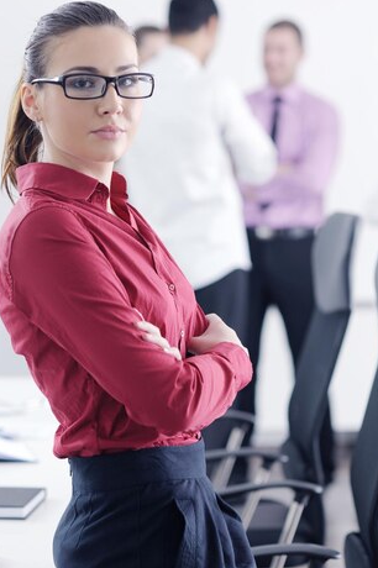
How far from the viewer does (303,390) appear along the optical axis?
2680 millimetres

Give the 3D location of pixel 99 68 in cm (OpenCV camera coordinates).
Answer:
(-12, -29, 148)

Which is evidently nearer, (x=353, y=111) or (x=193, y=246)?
(x=193, y=246)

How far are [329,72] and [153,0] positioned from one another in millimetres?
866

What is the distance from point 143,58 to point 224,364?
2880 mm

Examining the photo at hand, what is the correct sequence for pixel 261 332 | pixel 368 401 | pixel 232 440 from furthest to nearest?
pixel 261 332
pixel 232 440
pixel 368 401

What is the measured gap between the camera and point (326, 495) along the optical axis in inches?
174

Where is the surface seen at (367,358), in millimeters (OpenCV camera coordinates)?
(831, 347, 5127)

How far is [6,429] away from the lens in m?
2.40

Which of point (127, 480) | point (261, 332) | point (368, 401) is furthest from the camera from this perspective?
point (261, 332)

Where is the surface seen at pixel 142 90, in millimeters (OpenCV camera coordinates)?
(-64, -269, 1520)

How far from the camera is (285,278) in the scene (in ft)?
14.2

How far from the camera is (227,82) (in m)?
3.55

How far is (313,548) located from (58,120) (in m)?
0.87

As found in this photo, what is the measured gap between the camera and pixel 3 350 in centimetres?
473

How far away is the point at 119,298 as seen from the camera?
1420 millimetres

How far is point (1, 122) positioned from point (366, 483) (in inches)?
123

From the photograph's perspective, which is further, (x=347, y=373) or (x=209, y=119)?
(x=347, y=373)

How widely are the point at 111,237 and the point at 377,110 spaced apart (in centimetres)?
377

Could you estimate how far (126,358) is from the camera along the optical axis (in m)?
1.39

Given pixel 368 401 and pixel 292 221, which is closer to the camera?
pixel 368 401

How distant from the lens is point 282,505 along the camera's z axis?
285 centimetres

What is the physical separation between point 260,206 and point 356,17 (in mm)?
1161
